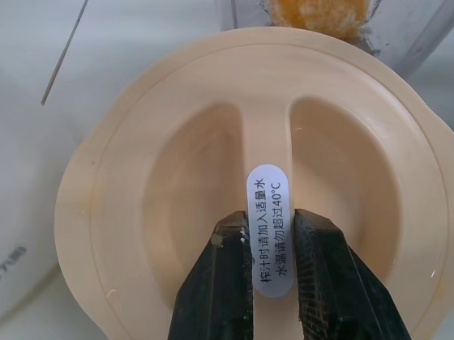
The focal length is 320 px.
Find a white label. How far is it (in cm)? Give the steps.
Location: (267, 182)
Opposite edges: (267, 164), (273, 296)
Size in pixels = sqrt((273 - 267)^2 + (296 - 164)^2) = 132 px
True size: about 4.1 cm
Depth = focal length * true size / size in pixels = 320 * 4.1 / 132 = 9.9 cm
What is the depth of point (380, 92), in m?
0.116
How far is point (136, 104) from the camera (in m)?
0.114
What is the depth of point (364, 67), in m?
0.118
